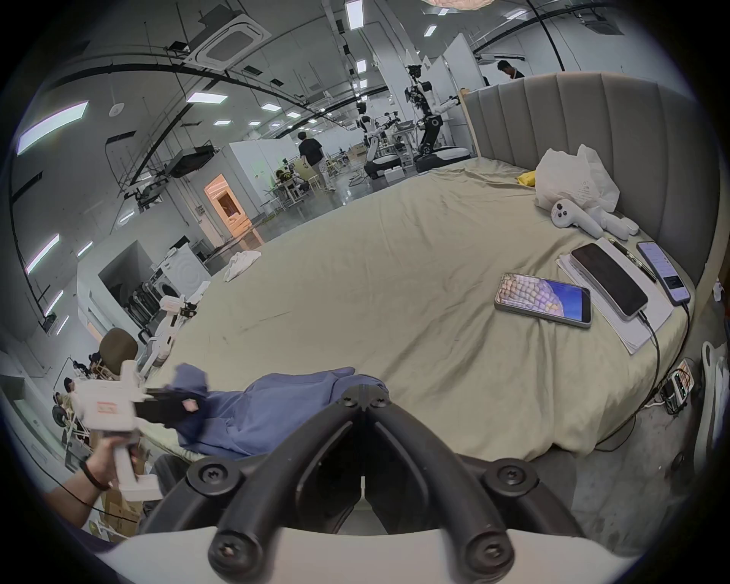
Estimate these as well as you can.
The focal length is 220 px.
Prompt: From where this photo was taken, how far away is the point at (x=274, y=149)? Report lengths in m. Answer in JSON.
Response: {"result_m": 6.099}

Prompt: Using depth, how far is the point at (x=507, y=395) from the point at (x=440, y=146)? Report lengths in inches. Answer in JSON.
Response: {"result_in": 123.7}

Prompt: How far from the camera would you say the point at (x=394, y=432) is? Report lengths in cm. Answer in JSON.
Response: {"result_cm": 7.0}

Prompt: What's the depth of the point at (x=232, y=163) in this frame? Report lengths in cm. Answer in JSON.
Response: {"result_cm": 547.0}

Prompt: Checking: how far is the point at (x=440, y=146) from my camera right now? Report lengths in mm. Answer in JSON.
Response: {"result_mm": 2379}

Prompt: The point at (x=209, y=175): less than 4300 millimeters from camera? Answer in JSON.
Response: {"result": false}

